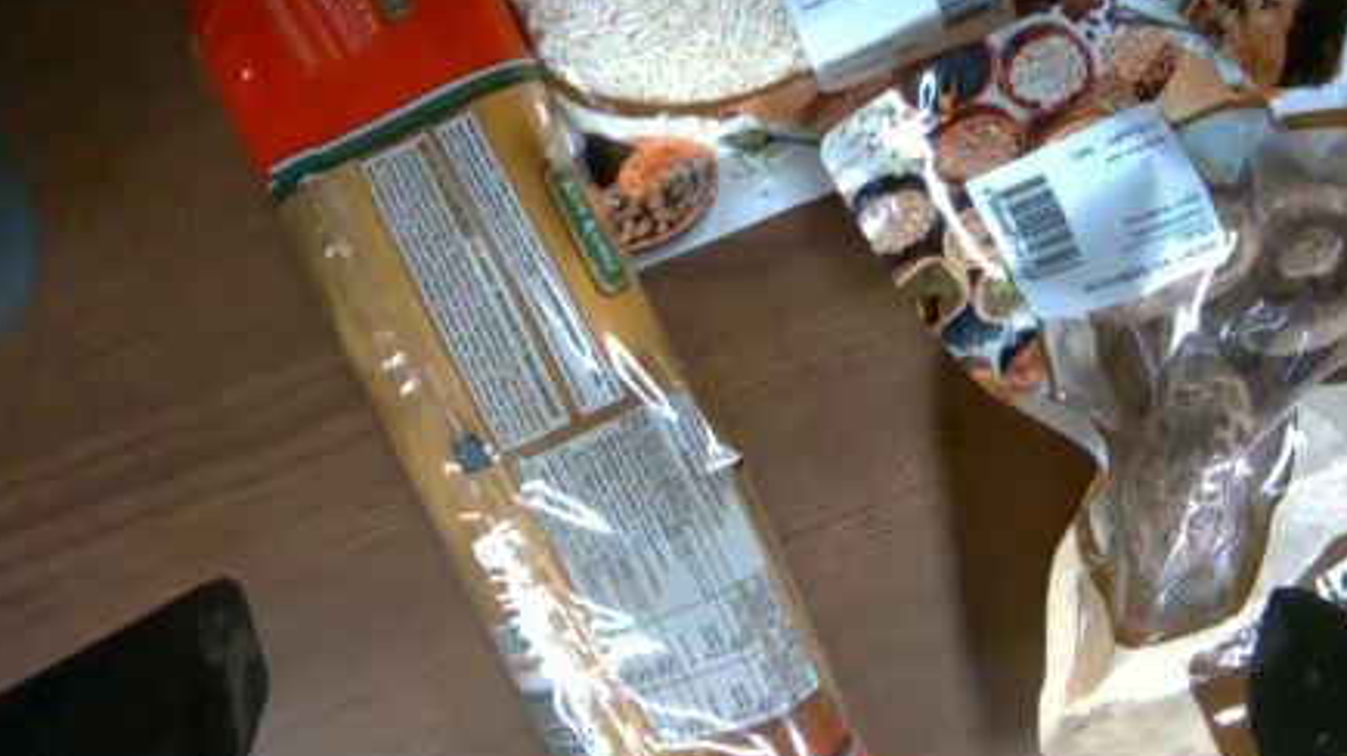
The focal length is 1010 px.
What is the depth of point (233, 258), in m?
0.279
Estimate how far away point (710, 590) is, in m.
0.235
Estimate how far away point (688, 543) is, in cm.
23.5
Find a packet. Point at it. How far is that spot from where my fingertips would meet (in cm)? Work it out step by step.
Where the fingertips would meet: pixel (757, 635), depth ≈ 9.5 cm
Packet: pixel (565, 457), depth ≈ 23.5 cm
Ahead = object depth - fingertip depth = 23.5 - 9.5 = 14.0 cm
Right of the fingertips ≈ -4.5 cm
Down from the fingertips ≈ 1.0 cm
Distance = sqrt(ahead^2 + right^2 + down^2) = sqrt(14.0^2 + (-4.5)^2 + 1.0^2) = 14.7 cm
